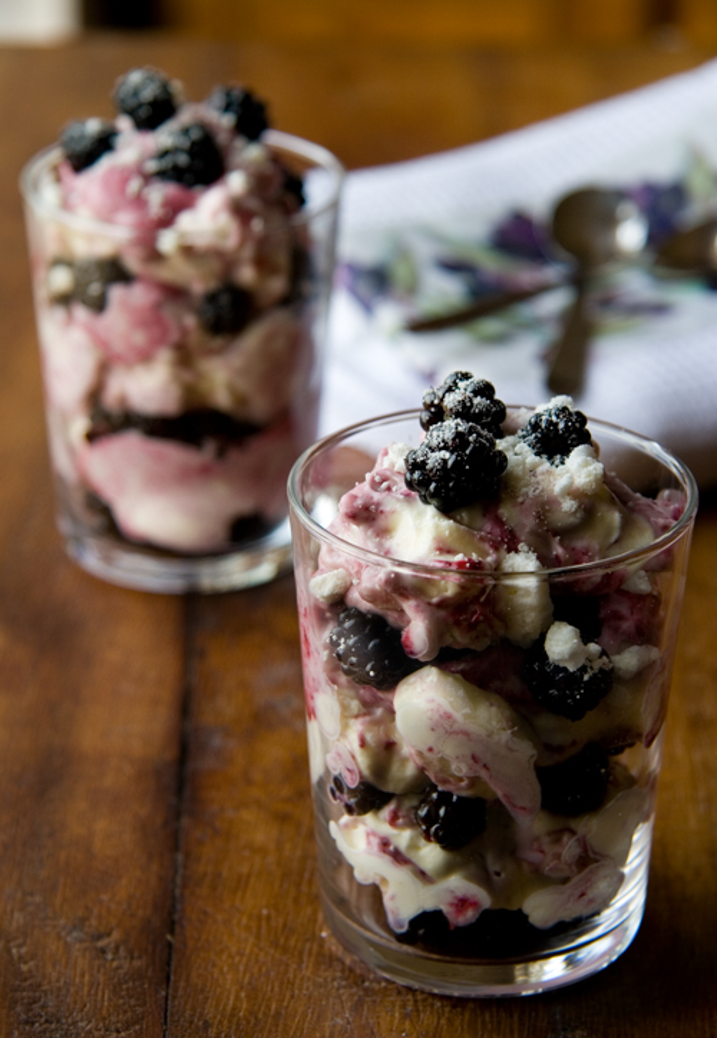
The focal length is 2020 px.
**Okay, and how long is the glass rim at (494, 574)? Use centimeters.**
8.1 cm

**I'm about to grab the dessert in glass at (488, 681). How wide is it? Use centimeters.**
7.2 cm

**Need the glass base at (495, 942)'s length. Use centimeters.**
6.4 cm

**What is the depth value of the glass rim at (494, 574)? Use centimeters.**
38.2 cm

**What's the physical length of the dessert in glass at (488, 681)? Use centimeters.**
12.2 cm

**Tell me how far into the scene the dessert in glass at (488, 681) sits, measured from the camera. Use centimeters.**
39.3 cm

